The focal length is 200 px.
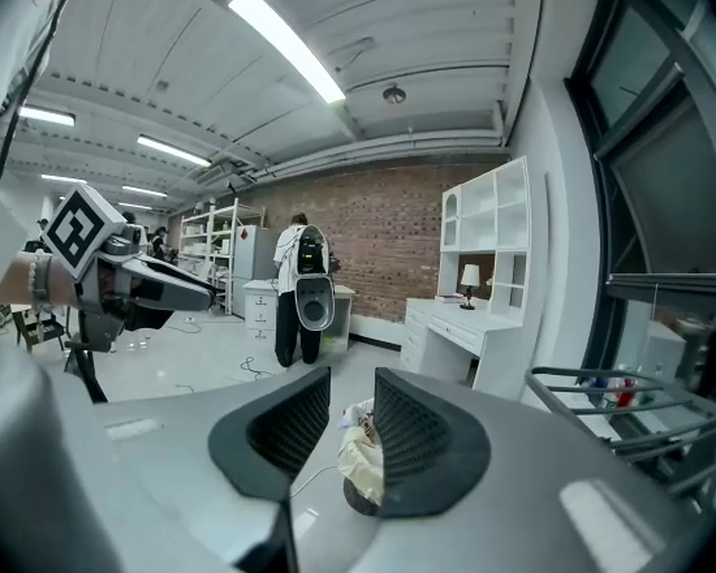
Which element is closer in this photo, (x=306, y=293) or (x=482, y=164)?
(x=306, y=293)

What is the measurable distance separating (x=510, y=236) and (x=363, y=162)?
6.928ft

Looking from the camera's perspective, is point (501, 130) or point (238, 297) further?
point (238, 297)

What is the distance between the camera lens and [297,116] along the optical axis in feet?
6.399

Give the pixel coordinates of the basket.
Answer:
[648,422]

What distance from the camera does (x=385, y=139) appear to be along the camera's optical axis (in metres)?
1.906

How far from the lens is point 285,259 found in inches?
65.33

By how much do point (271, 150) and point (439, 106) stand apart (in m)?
2.698

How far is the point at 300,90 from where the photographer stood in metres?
1.501

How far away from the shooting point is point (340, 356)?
85.36 inches

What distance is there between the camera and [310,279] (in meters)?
1.630

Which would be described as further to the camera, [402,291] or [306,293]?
[402,291]

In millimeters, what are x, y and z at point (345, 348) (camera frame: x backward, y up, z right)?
(-2308, -739, -144)

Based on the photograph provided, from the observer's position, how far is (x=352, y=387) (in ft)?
5.238

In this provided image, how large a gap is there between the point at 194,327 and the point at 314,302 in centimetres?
200.7

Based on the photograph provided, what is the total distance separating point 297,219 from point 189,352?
5.875 feet

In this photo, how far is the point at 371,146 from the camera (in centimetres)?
203.3

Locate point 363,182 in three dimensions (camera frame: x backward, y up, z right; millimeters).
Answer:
(-2509, 1425, 91)
